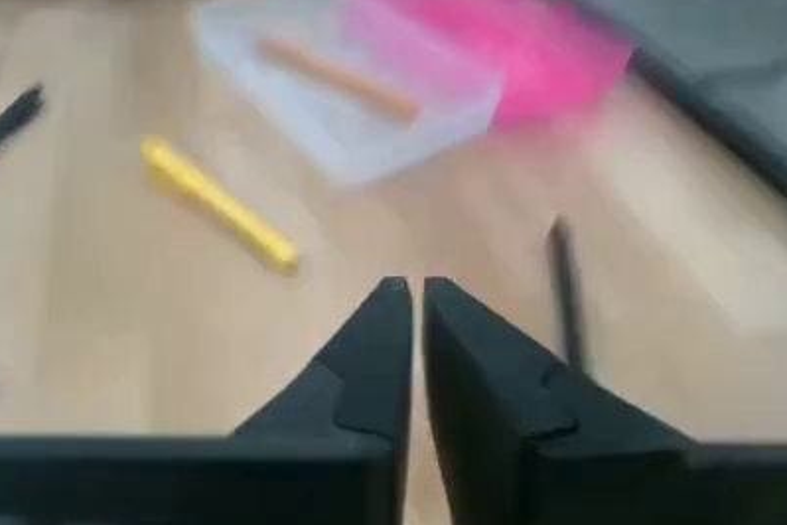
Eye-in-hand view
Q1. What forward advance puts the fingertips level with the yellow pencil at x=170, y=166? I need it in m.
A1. 0.264

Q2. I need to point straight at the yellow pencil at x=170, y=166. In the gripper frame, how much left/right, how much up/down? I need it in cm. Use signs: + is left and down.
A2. (+12.3, +5.8)

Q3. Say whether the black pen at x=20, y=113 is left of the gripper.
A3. yes

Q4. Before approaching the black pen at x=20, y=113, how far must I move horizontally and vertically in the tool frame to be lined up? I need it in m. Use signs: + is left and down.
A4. (+0.233, +0.037)

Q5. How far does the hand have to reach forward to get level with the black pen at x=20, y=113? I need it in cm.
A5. 31.4

